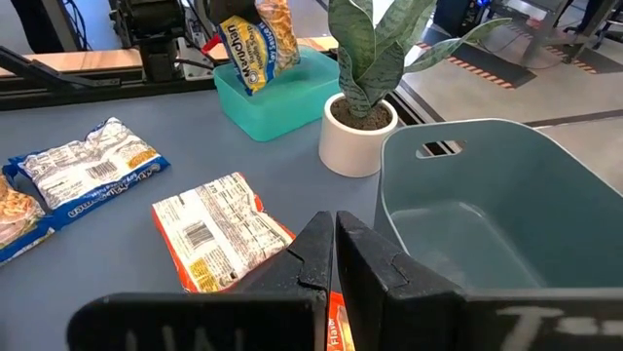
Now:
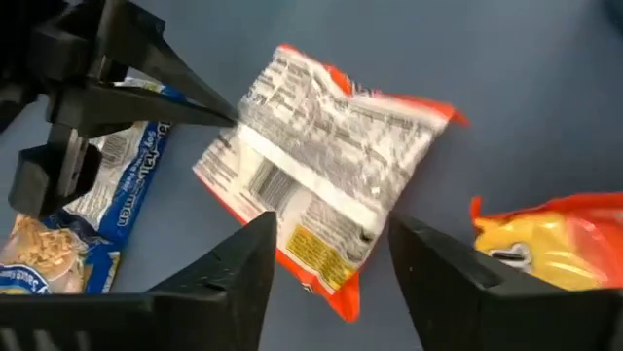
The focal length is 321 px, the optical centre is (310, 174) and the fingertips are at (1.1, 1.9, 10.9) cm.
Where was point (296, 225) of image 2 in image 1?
[200, 257]
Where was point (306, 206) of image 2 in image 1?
[211, 250]
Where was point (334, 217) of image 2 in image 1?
[222, 260]
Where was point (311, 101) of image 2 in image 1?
[239, 204]
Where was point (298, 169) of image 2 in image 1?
[216, 231]
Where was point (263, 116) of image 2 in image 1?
[211, 198]
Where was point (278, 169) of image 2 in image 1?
[206, 227]
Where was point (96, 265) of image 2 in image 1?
[37, 229]
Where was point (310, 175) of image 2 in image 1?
[221, 236]
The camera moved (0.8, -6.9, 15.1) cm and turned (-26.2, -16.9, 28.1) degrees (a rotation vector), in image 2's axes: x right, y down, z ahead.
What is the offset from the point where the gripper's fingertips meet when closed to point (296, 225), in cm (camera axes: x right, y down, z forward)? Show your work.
In image 1: (200, 257)
Lens distortion: small
With the camera's turn undone = (200, 257) rotated by (26.2, 16.9, -28.1) degrees = (312, 129)
Parallax in y = 129 - 225 = -96 px
Pixels from centre = 129 - 174 = -45 px
Depth = (focal length × move down - pixels from centre × move ahead) / parallax = (321 × (-6.9) - (-45) × 15.1) / (-96) = (-2214.9 - (-679.5)) / (-96) = -1535.4 / (-96) = 16.0 cm
Right of the camera = (x - centre x) × depth / focal length = (296 - 310) × 16.0 / 321 = -0.7 cm
Down from the camera = (y - centre y) × depth / focal length = (225 - 174) × 16.0 / 321 = 2.5 cm
Offset = (right, down, depth) - fingertips = (-0.7, 2.5, 16.0) - (1.1, 1.9, 10.9) = (-1.8, 0.6, 5.1) cm
Would closing now pinch that exact spot? no
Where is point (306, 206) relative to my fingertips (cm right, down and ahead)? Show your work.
In image 1: (211, 250)
Lens distortion: small
With the camera's turn undone = (211, 250) rotated by (26.2, 16.9, -28.1) degrees = (317, 119)
Parallax in y = 119 - 206 = -87 px
Pixels from centre = 119 - 174 = -55 px
Depth = (focal length × move down - pixels from centre × move ahead) / parallax = (321 × (-6.9) - (-55) × 15.1) / (-87) = (-2214.9 - (-830.5)) / (-87) = -1384.4 / (-87) = 15.9 cm
Right of the camera = (x - centre x) × depth / focal length = (306 - 310) × 15.9 / 321 = -0.2 cm
Down from the camera = (y - centre y) × depth / focal length = (206 - 174) × 15.9 / 321 = 1.6 cm
Offset = (right, down, depth) - fingertips = (-0.2, 1.6, 15.9) - (1.1, 1.9, 10.9) = (-1.3, -0.3, 5.0) cm
Would closing now pinch that exact spot? no
